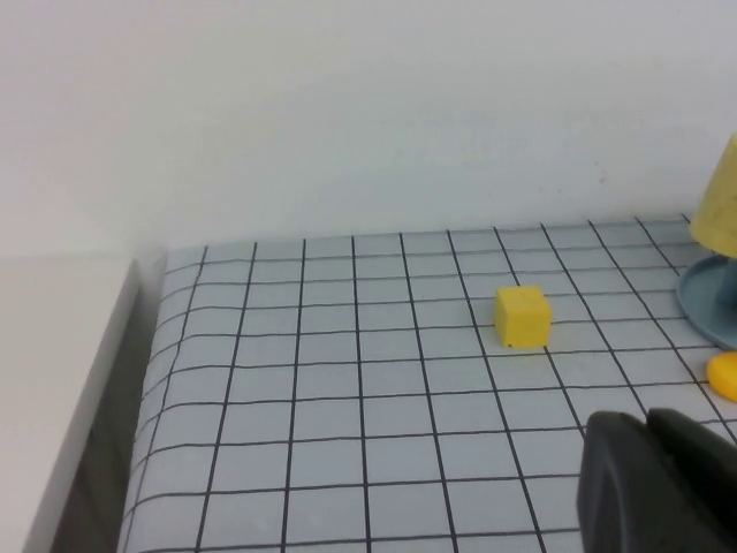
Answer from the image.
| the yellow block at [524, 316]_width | 4.2 cm |
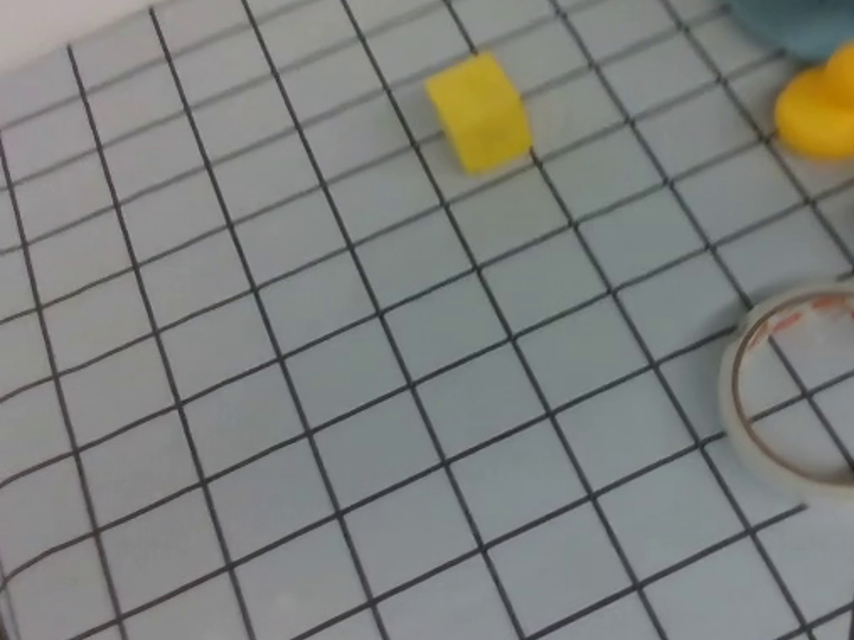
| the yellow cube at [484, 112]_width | 3.8 cm |
